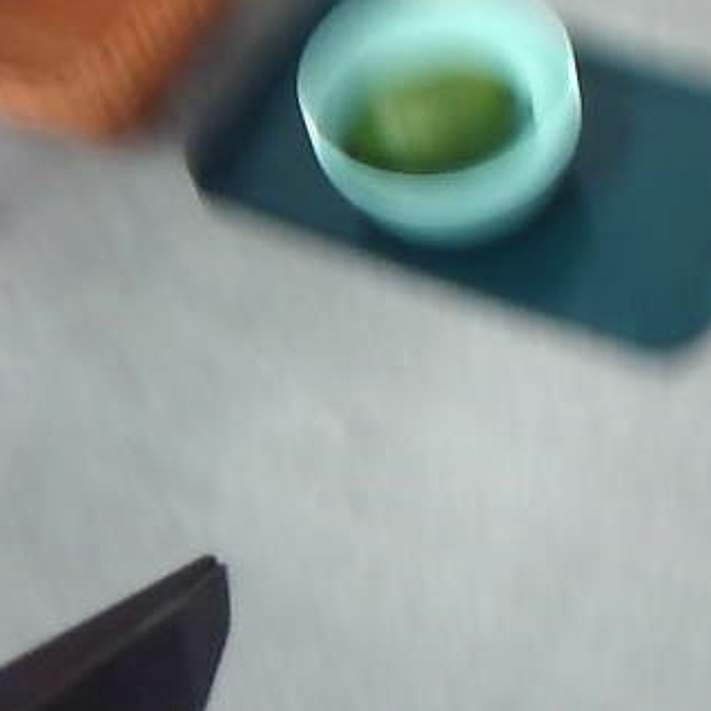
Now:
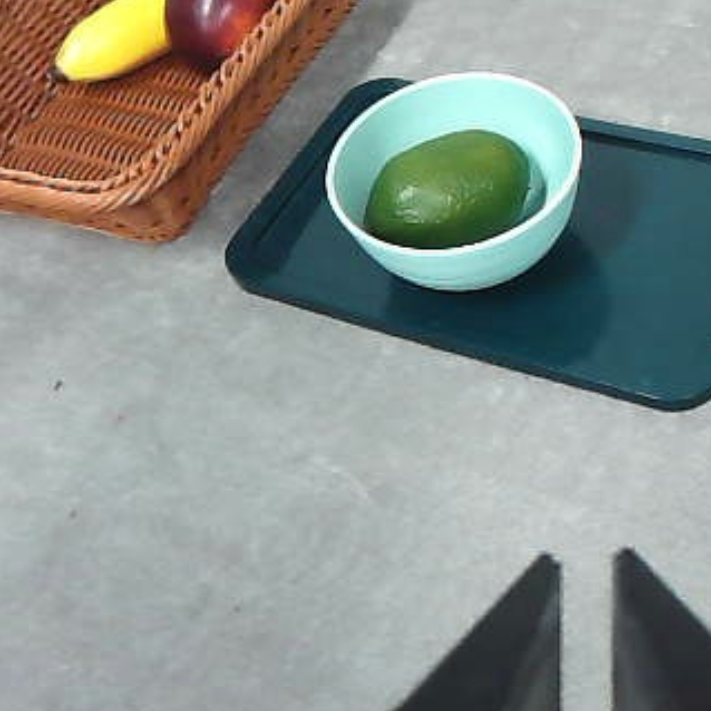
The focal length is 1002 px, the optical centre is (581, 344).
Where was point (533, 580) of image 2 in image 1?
on the gripper
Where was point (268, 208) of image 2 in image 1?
[232, 107]
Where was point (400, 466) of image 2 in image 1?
[376, 401]
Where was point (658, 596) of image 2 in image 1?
on the gripper
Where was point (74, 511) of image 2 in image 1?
[34, 432]
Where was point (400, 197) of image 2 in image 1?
[379, 118]
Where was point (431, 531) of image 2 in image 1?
[409, 471]
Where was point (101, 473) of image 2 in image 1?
[61, 392]
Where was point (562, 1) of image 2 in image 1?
out of view
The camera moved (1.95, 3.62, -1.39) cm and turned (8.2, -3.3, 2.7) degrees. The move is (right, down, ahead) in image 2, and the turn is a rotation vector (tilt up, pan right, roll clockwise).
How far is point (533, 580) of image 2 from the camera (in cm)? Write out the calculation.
Match in image 1: it moves with the camera, so can't triangulate
Depth ≈ 11.2 cm
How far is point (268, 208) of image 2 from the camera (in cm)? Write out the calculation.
Match in image 1: (232, 107)
Lens distortion: small
With the camera's turn undone = (232, 107) rotated by (-8.2, 3.3, -2.7) degrees = (295, 272)
Shift in y = 272 - 208 = 64 px
Pixels from centre = 272 - 344 = -72 px
Depth = (focal length · move down - pixels from centre · move ahead) / shift = (1002 · 3.62 - (-72) · (-1.39)) / 64 = (3627.24 - 100.08) / 64 = 3527.16 / 64 = 55.1 cm
